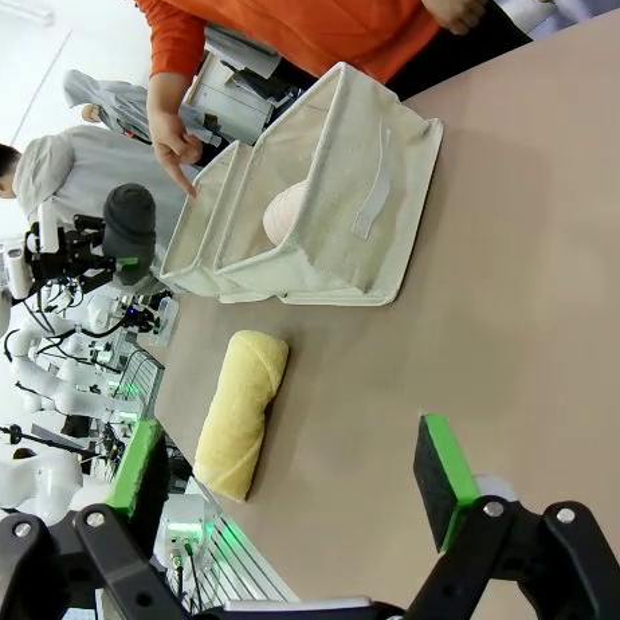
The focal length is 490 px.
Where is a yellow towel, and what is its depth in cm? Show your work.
Position in the image: (239, 411)
Edges: (216, 492), (263, 333)
Span in pixels = √((263 − 216)² + (492 − 333)²) = 166 px
Actual span ≈ 21.4 cm
Distance = focal length × actual span / span in pixels = 490 × 21.4 / 166 = 63.2 cm
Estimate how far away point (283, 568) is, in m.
0.49
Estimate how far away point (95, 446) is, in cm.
261.4
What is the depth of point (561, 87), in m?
0.35
